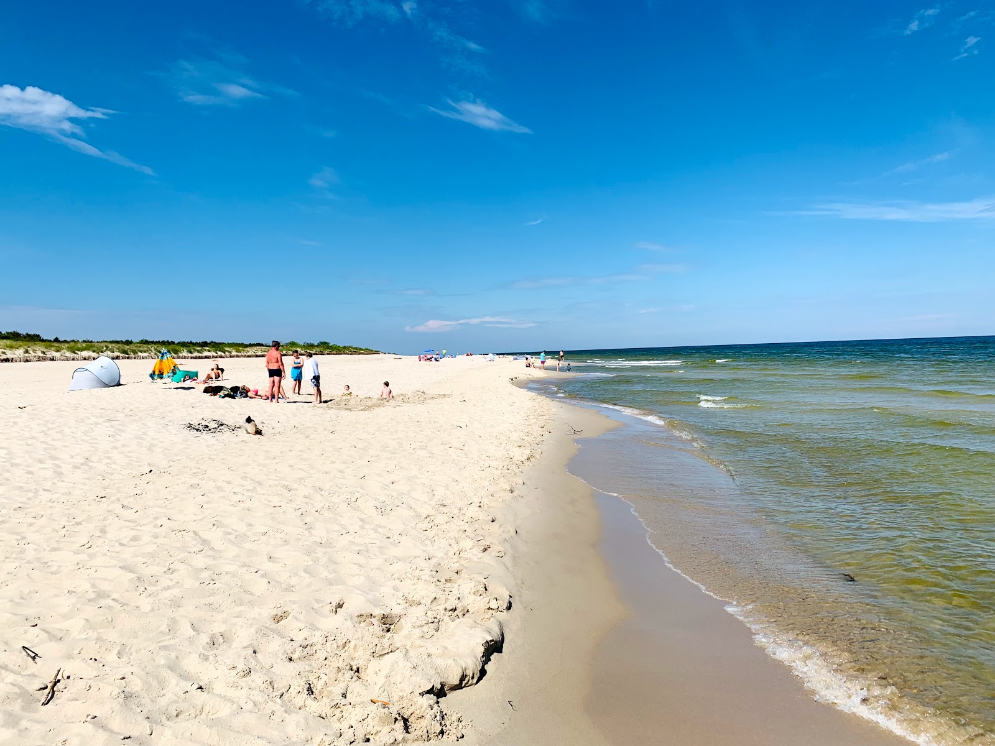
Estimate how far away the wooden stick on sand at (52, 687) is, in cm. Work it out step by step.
Opposite edges: (59, 668), (44, 706)
True span ≈ 24.6 cm
Span in pixels = √((59 - 44)² + (706 - 668)²) = 41 px
Focal length ≈ 500 px
Depth = focal length · true span / span in pixels = 500 · 24.6 / 41 = 300.0 cm
